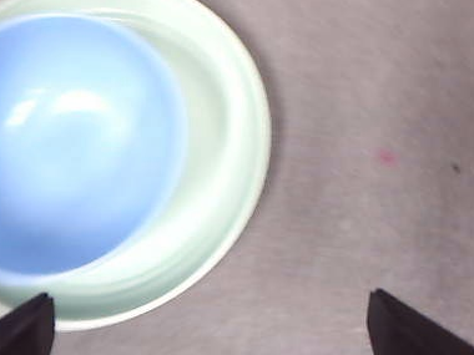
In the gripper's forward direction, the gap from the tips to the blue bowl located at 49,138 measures 21.7 cm.
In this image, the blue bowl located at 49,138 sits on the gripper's left.
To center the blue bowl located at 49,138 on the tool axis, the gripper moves 9.7 cm left and 2.9 cm down.
